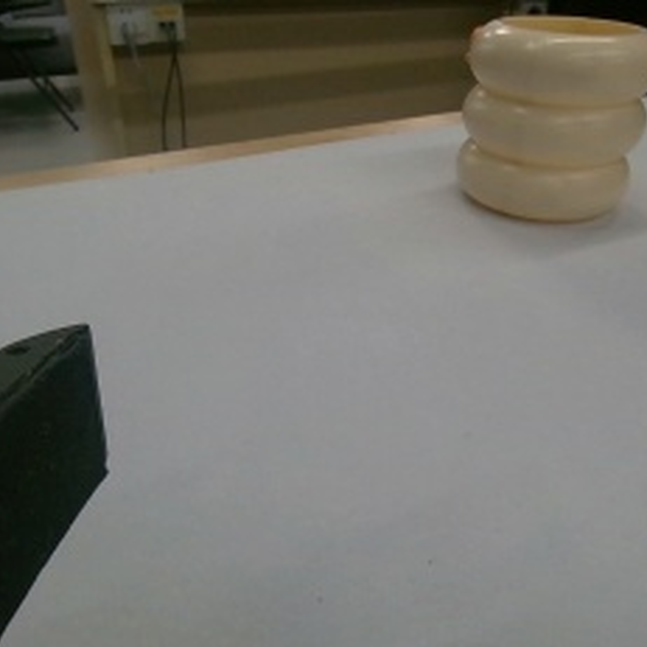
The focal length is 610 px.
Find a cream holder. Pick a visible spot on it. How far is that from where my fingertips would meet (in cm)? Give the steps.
Where the fingertips would meet: pixel (389, 347), depth ≈ 11.2 cm
Cream holder: pixel (564, 68), depth ≈ 30.4 cm
Ahead = object depth − fingertip depth = 30.4 − 11.2 = 19.2 cm
Right of the fingertips ≈ 10.5 cm
Down from the fingertips ≈ -13.7 cm
Distance = √(ahead² + right² + down²) = √(19.2² + 10.5² + (-13.7)²) = 25.8 cm
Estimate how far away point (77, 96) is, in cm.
327.9
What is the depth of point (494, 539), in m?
0.172
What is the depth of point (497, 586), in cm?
16.0
